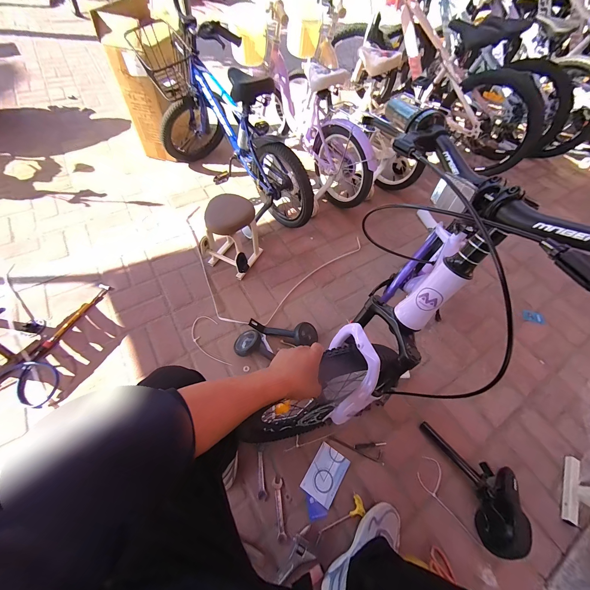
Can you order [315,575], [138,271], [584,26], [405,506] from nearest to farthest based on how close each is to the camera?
[315,575] → [405,506] → [138,271] → [584,26]

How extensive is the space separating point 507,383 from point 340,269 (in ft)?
2.55

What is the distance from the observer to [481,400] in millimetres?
931

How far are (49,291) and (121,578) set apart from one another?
1.18 m

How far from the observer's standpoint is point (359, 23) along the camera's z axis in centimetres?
133.9

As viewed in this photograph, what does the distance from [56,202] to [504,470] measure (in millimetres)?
2147

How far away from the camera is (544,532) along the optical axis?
0.75 meters

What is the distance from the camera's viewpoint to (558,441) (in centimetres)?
88.9

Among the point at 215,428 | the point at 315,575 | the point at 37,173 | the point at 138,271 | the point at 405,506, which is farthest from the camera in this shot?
the point at 37,173

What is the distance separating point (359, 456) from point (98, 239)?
4.850ft

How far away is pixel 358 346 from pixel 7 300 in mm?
1483

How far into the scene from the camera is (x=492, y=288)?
1.23 m

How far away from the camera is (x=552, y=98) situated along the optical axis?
1.44 m

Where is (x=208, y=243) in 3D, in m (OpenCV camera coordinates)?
(-0.369, -0.219, 1.095)

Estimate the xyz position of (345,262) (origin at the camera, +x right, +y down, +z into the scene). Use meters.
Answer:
(0.247, -0.159, 1.251)

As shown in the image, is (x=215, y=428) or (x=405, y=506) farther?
(x=405, y=506)

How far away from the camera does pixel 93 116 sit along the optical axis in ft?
5.13

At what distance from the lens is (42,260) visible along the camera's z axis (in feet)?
3.93

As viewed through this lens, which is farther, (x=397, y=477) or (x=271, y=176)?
(x=271, y=176)

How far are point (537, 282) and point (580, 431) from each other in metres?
0.70

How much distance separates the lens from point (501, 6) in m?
1.50

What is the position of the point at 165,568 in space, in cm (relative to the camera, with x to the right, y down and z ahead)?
(-17.5, 36.7, 34.6)

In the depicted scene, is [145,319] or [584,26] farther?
[584,26]
